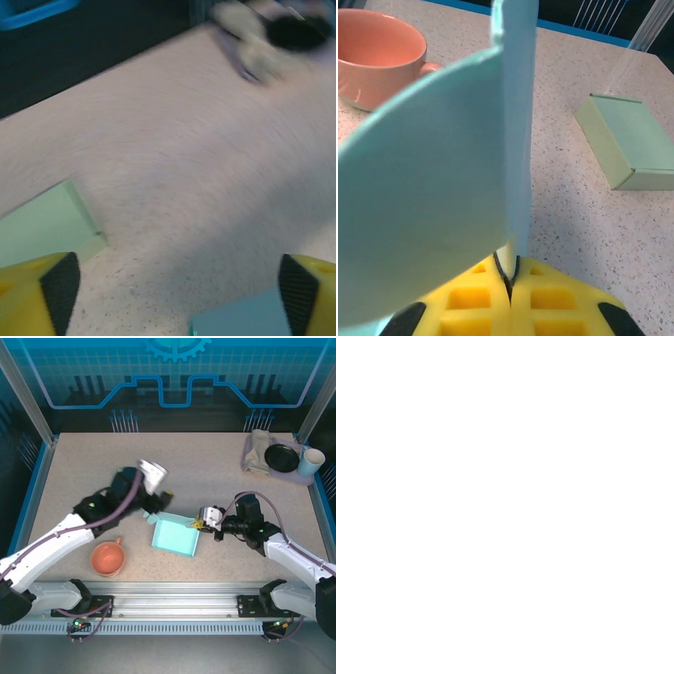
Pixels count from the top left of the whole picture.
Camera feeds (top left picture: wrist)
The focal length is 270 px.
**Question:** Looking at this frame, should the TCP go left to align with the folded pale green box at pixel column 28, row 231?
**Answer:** yes

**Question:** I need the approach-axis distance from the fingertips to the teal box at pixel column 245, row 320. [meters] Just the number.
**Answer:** 0.136

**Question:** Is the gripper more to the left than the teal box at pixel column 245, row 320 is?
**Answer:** yes

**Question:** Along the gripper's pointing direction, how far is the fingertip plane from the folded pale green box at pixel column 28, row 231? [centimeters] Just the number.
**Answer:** 20.8

